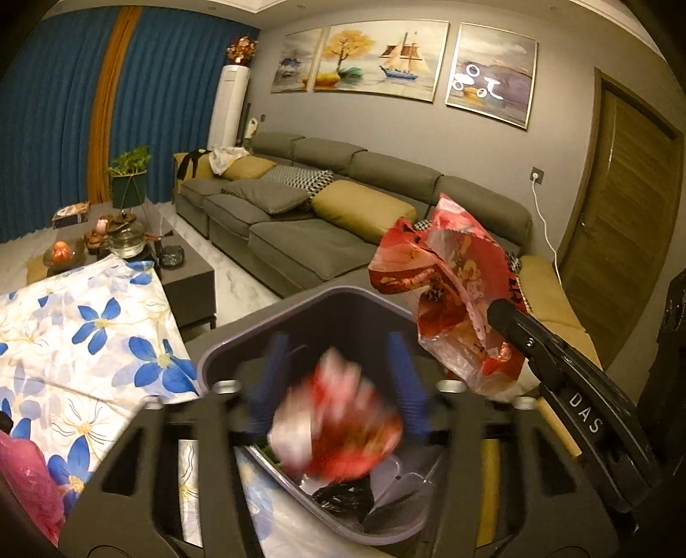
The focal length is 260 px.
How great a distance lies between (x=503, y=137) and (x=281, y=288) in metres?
1.64

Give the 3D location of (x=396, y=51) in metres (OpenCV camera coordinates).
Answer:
(0.436, -1.709, 1.436)

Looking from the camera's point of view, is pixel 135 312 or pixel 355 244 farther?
pixel 355 244

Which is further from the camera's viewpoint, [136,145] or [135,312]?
[136,145]

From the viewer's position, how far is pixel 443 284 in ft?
0.54

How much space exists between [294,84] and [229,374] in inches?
107.93

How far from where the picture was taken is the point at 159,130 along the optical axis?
6.618 feet

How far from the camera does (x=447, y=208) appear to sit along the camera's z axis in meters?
0.16

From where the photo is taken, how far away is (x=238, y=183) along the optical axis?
1.71m

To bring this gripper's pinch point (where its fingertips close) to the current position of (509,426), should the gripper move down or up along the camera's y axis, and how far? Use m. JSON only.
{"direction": "down", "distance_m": 0.017}

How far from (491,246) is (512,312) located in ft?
0.13

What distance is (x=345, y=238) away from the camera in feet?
4.71

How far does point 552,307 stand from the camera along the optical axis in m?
0.68

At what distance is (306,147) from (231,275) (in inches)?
47.46

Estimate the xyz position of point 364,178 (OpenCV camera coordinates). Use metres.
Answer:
(0.170, -0.650, 1.712)

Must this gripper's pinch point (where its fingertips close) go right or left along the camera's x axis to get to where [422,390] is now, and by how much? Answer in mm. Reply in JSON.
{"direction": "right", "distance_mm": 29}

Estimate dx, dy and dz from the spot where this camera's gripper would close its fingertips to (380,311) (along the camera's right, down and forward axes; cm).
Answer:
(4.9, 1.3, 18.4)

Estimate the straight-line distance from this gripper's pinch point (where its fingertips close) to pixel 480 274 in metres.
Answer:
0.09

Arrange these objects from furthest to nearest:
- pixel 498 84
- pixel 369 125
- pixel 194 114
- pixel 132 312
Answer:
pixel 194 114 > pixel 369 125 > pixel 498 84 > pixel 132 312

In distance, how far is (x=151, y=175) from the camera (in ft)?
7.20

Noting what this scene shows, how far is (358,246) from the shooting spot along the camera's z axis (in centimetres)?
135.8

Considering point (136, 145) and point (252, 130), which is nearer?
point (136, 145)

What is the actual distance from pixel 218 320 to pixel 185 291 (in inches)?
17.11

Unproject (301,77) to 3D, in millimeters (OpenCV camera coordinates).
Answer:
(-381, -1927, 2023)

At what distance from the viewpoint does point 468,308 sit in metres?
0.15

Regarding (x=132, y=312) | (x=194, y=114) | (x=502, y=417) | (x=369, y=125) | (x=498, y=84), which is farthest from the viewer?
(x=194, y=114)

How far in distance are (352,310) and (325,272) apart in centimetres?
77.3
